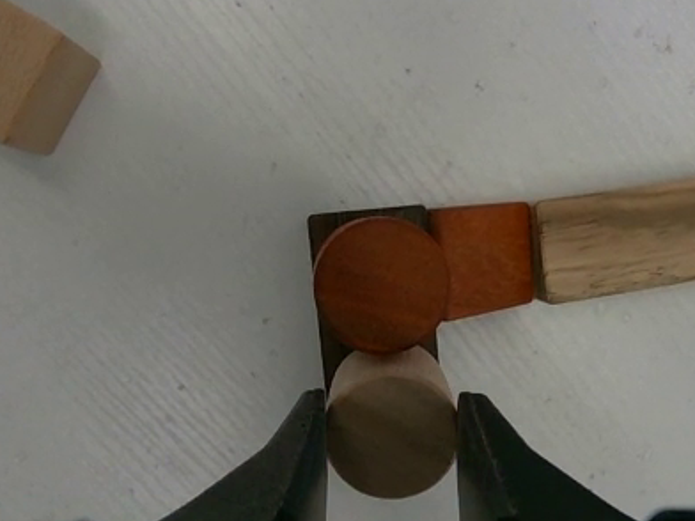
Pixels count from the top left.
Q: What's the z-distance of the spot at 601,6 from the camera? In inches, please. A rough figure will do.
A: 8
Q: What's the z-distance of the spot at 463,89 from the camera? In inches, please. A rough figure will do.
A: 8
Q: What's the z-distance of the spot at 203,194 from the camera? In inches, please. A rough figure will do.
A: 8
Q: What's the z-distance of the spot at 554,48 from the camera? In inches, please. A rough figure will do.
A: 8
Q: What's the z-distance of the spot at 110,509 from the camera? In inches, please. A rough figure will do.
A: 8
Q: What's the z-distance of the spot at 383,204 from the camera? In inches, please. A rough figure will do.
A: 8
